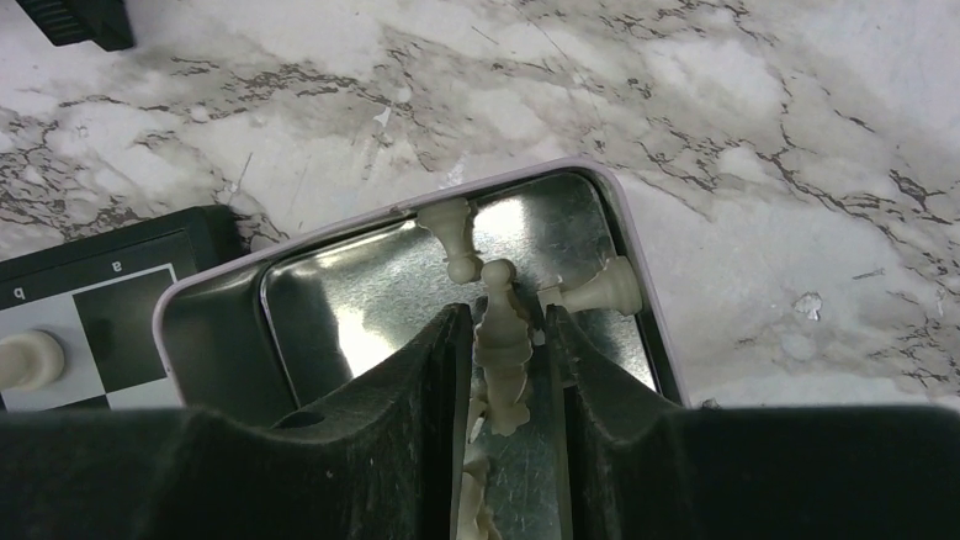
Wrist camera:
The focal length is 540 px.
Right or left: which way to slide the gripper toward the cream-white pawn at <444, 216>?
(a) left
(b) right
(a)

For this image, determine the depth of the cream-white pawn at <444, 216>.
(a) 10 cm
(b) 6 cm
(c) 15 cm
(d) 4 cm
(c)

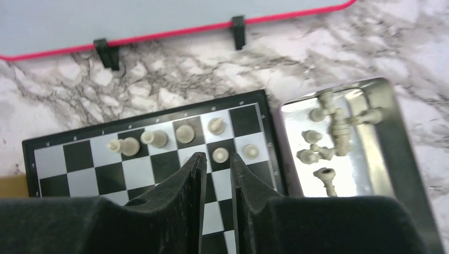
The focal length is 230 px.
Right or left: which way to slide the gripper toward the board at <75, 169>?
(a) right
(b) left
(b)

For this image, determine the depth of the board at <75, 169>.
(a) 16 cm
(b) 25 cm
(c) 39 cm
(b)

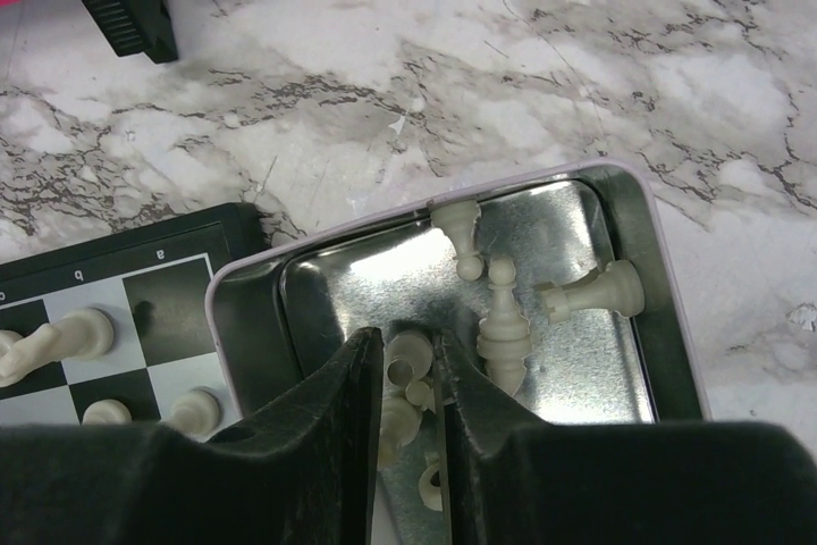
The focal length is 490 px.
Right or left: which way to slide the gripper toward the cream-white pawn at <506, 326>?
(a) left
(b) right
(b)

For this image, determine the depth of the cream-white pawn at <506, 326>.
(a) 7 cm
(b) 15 cm
(c) 72 cm
(d) 33 cm
(b)

